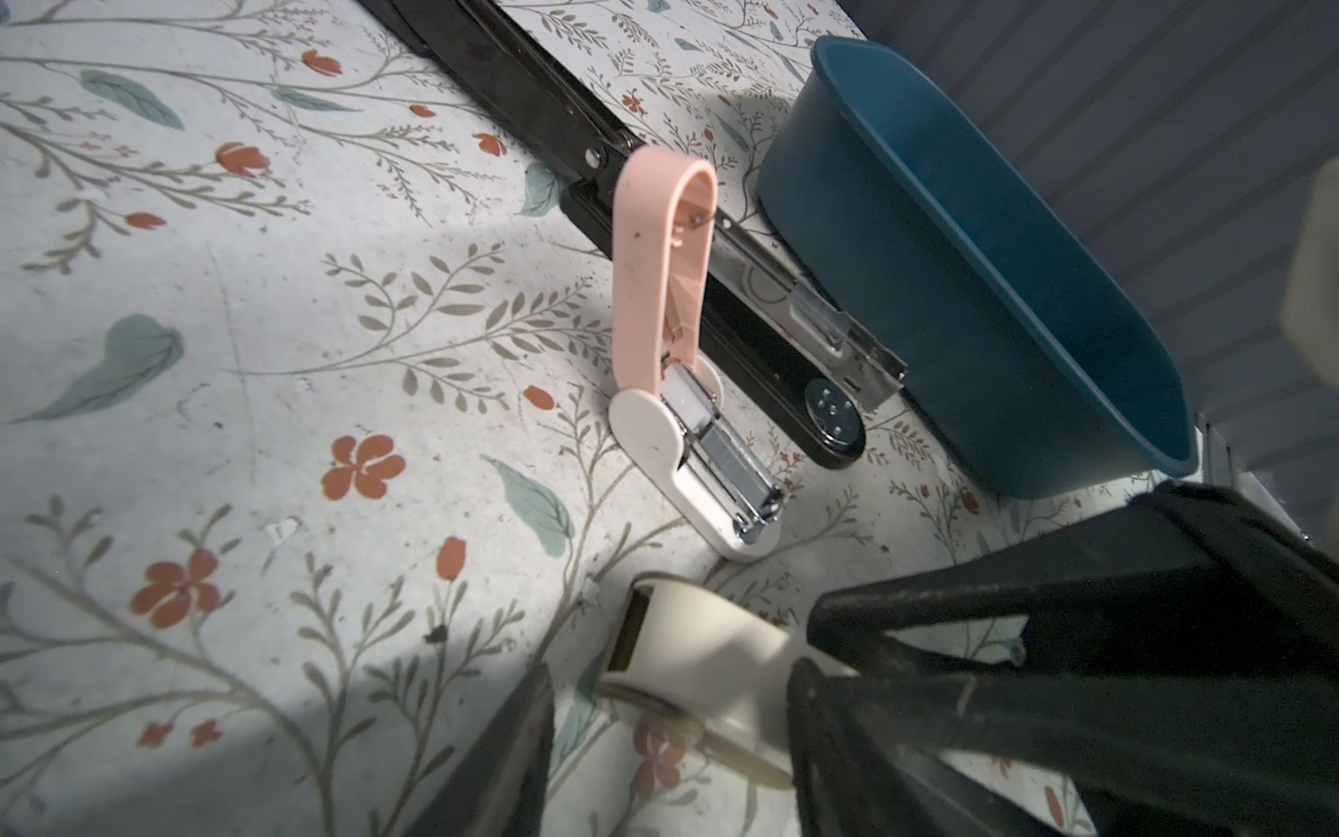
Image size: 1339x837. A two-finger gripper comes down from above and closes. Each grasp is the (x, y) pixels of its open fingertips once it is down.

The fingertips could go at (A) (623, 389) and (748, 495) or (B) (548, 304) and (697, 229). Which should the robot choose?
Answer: B

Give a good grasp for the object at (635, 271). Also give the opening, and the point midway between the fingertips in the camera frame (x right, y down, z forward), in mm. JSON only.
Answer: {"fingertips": [[602, 490], [741, 402]], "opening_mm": 64, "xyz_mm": [3, 6, 148]}

